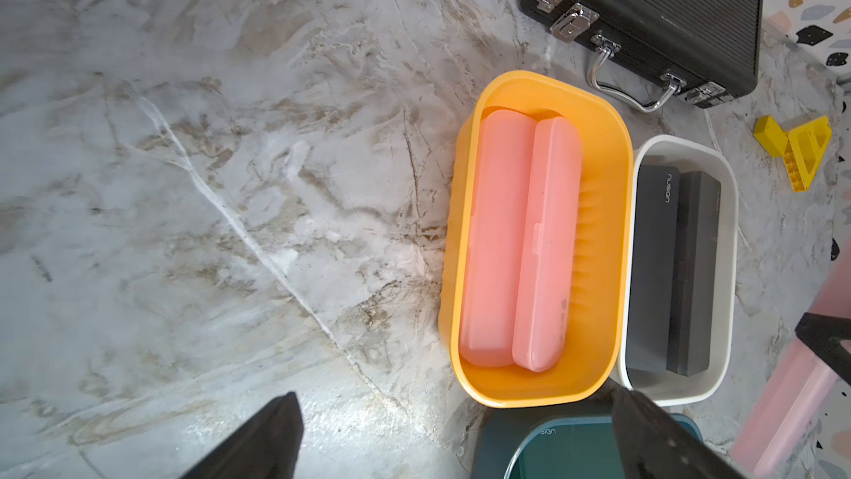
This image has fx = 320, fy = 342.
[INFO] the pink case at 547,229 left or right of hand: right
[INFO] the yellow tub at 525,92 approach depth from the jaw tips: 0.227 m
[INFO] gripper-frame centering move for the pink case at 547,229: right: 0.081 m and down: 0.045 m
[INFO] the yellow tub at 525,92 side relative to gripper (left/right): right
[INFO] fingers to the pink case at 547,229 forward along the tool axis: 0.195 m
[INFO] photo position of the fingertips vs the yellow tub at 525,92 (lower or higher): lower
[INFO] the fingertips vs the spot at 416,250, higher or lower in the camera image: lower
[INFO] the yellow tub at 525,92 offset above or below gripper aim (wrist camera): up: 0.059 m
